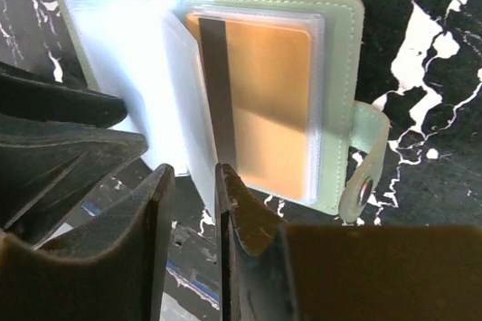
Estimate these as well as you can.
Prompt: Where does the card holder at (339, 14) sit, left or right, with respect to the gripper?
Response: Right.

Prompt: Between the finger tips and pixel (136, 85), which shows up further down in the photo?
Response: The finger tips.

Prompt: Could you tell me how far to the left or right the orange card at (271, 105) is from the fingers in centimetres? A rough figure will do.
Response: Right 3 centimeters.

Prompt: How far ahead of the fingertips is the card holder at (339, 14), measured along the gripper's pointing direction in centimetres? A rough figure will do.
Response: 3 centimeters.

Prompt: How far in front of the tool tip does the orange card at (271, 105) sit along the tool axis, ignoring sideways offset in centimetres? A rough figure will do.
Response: 3 centimeters.

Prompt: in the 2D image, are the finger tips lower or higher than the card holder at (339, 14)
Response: Lower.

